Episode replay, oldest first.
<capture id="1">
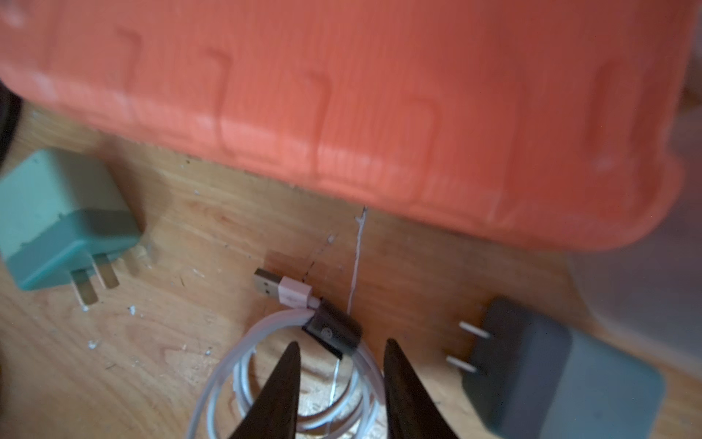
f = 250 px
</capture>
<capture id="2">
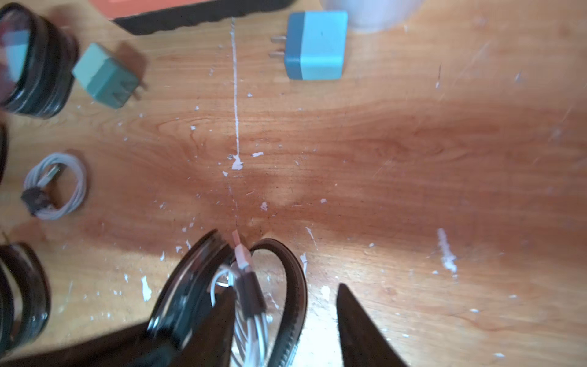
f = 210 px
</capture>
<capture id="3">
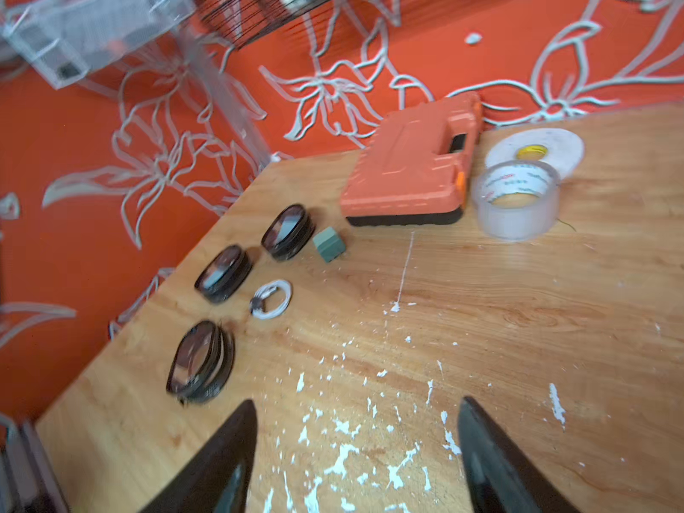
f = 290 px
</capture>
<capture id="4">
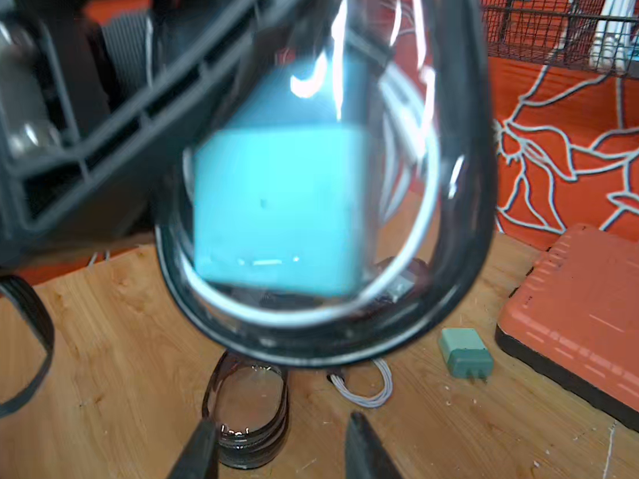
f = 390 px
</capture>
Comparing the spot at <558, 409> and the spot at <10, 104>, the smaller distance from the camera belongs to the spot at <10, 104>.
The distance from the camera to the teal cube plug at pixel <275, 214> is 7.9 centimetres.
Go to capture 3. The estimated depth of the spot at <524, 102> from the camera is 47.2 centimetres.
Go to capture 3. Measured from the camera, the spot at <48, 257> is 56.7 centimetres away.
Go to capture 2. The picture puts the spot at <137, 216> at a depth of 20.2 centimetres.
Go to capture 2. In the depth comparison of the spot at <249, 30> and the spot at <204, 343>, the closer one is the spot at <204, 343>.
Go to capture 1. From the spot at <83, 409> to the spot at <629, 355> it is 23.6 centimetres.
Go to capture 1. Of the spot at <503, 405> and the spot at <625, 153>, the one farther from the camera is the spot at <503, 405>.
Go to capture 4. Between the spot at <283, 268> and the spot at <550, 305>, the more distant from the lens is the spot at <550, 305>.
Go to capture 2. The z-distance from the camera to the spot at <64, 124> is 23.5 centimetres.
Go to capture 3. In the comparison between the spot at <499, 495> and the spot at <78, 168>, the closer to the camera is the spot at <499, 495>.
